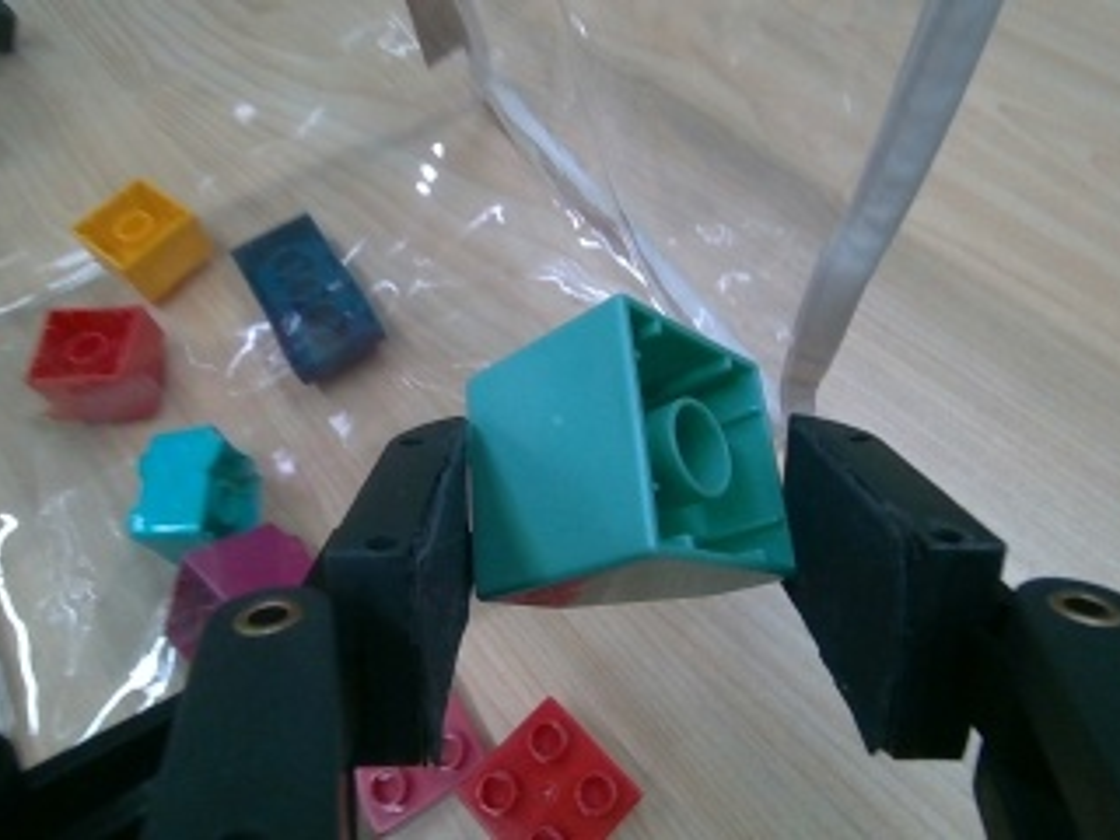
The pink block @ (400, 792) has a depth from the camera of 0.183 m.
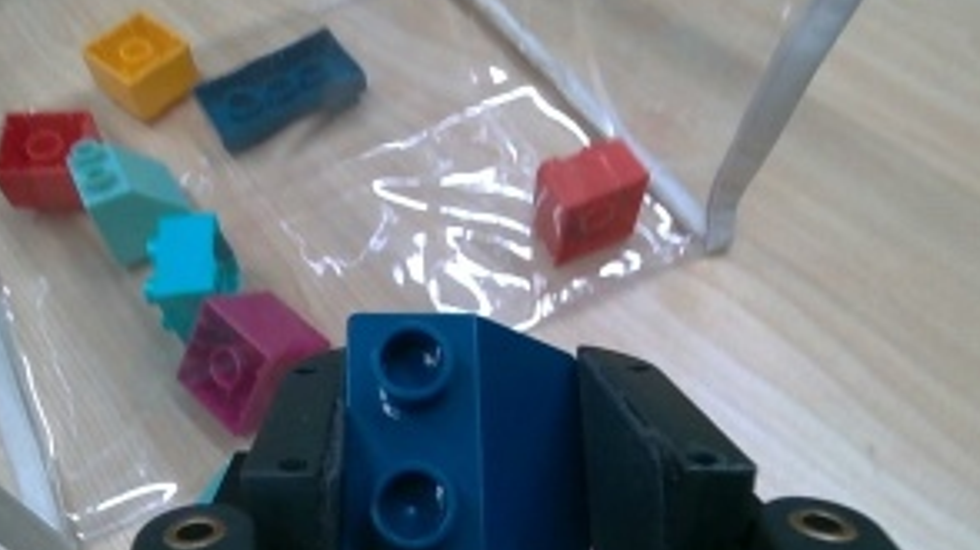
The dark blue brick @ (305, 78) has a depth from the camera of 0.297 m.
